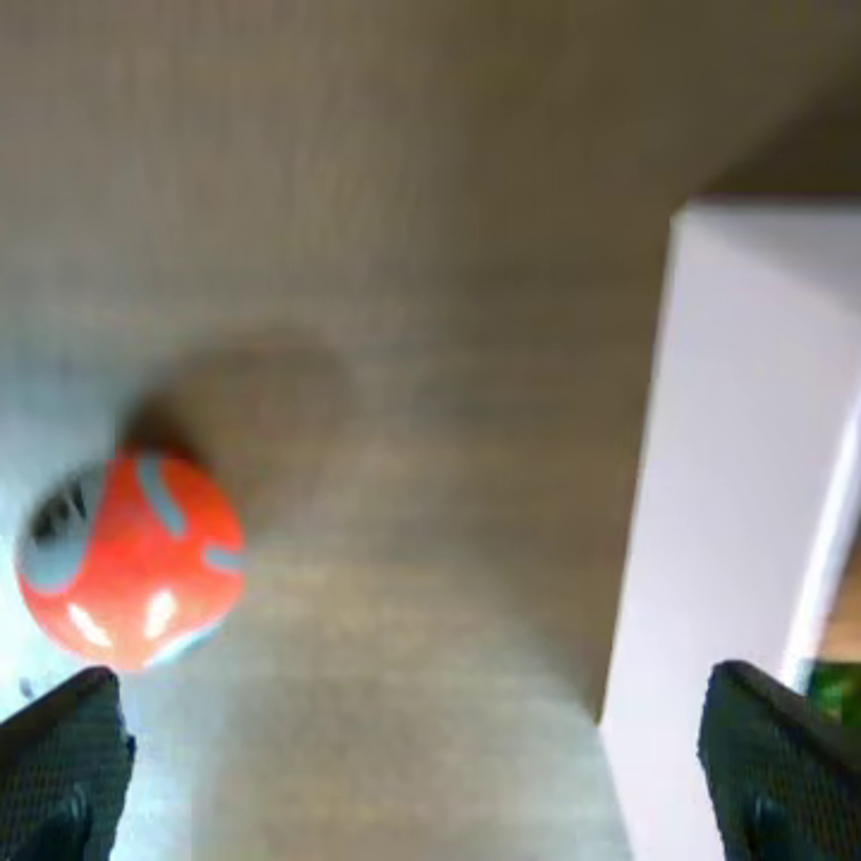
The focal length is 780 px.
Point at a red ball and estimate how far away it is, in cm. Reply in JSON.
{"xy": [130, 582], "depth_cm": 19.5}
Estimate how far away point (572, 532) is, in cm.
24.4
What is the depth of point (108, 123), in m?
0.199
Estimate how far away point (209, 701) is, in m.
0.277
